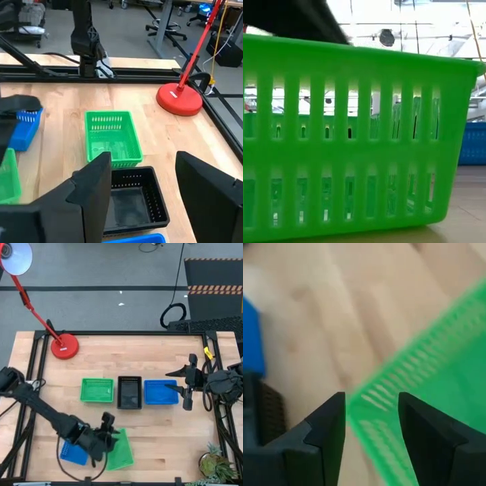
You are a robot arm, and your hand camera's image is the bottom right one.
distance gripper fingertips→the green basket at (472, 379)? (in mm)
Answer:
120 mm
